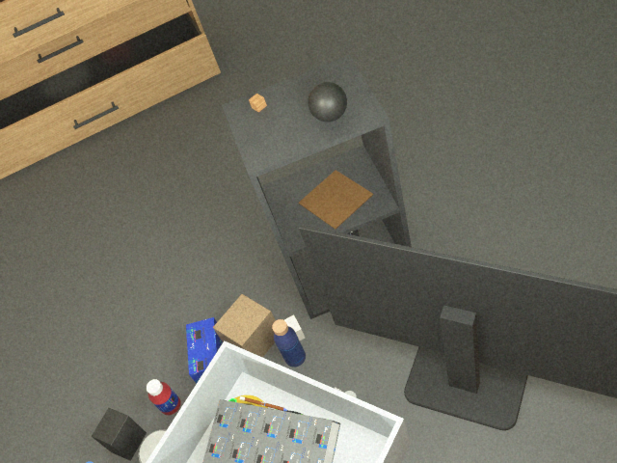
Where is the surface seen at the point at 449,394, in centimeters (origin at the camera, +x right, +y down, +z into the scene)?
(27.6, 31.8, 135.9)

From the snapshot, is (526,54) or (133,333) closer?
(133,333)

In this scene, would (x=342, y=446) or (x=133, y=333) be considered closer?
(x=342, y=446)

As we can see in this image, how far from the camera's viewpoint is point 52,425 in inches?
59.92

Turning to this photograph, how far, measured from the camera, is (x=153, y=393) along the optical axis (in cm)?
140.8

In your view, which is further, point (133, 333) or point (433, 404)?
point (133, 333)

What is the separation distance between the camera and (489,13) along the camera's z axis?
2032 mm

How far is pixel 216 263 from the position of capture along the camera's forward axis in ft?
5.558

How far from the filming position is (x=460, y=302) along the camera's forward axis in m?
1.147

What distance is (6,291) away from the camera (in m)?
1.789

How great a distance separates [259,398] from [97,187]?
0.858 metres

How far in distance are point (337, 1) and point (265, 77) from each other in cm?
38.7

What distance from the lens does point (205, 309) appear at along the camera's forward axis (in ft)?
5.315

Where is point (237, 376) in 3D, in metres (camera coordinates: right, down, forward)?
(-0.151, 0.310, 1.485)

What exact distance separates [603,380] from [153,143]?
1.363 meters

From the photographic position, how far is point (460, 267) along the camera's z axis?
1.063 metres

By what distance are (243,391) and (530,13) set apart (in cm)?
134.4

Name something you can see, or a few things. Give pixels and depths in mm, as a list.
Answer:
- bottle (163,396): 1424 mm
- monitor (472,323): 1141 mm
